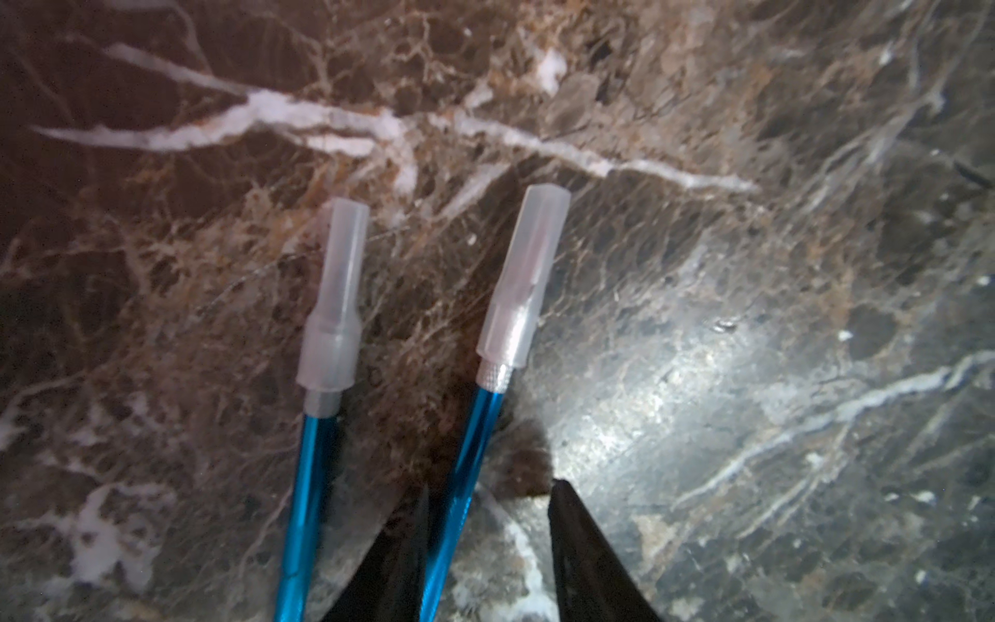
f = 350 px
Input: will need to grip the protective cap near (x=516, y=301), how wide is it
Measure in millimetres.
Output: 12mm
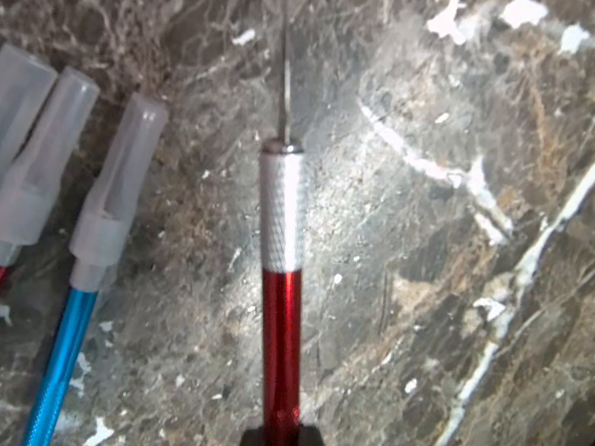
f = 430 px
Input: will need to grip the cap near (x=106, y=215), how wide is it
A) 11mm
B) 22mm
Output: A
